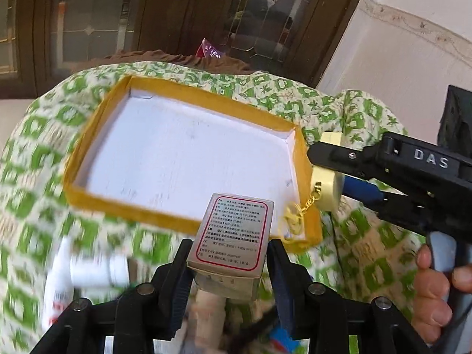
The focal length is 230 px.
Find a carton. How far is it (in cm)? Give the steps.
Position in the image: (233, 240)
Edges: (195, 237), (265, 253)
Apparent span = sqrt((265 - 195)^2 + (253 - 237)^2) = 72 px
Real span: about 3.6 cm
Distance from the camera = focal length * real span / apparent span = 230 * 3.6 / 72 = 11.5 cm
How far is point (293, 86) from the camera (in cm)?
47.1
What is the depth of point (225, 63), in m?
0.587
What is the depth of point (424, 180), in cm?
8.7
